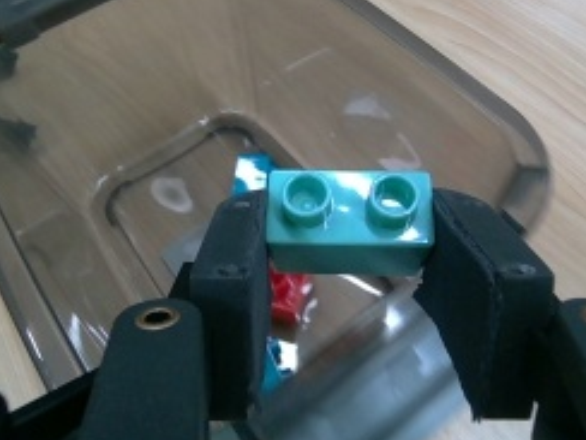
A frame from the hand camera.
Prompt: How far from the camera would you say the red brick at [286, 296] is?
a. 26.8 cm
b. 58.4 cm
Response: a.

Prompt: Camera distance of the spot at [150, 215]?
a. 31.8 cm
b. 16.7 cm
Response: a.

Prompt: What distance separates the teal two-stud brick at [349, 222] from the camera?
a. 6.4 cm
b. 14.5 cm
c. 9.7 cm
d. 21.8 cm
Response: c.

